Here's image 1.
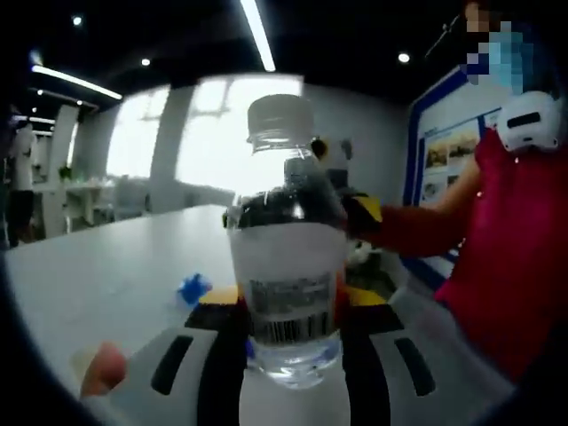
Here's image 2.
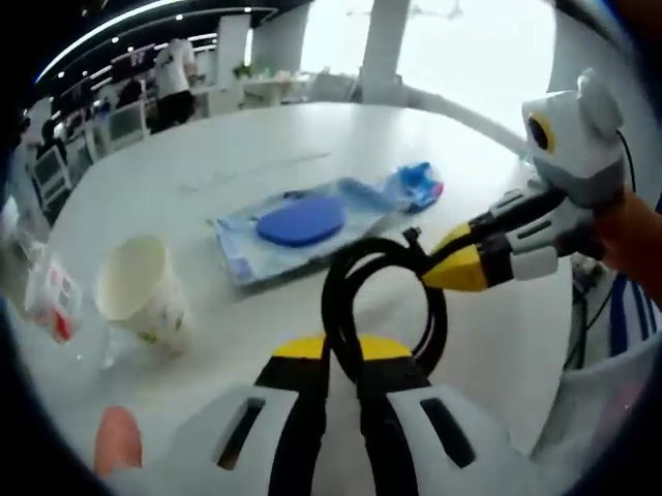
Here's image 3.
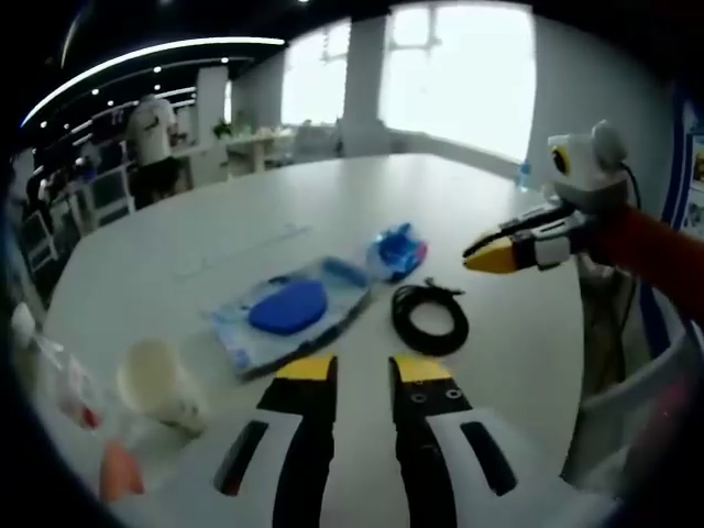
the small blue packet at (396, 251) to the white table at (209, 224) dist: 0.44 m.
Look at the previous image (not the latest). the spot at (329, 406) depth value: 0.13 m.
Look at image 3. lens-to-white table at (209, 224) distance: 0.47 m.
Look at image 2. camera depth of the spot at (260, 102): 2.98 m.
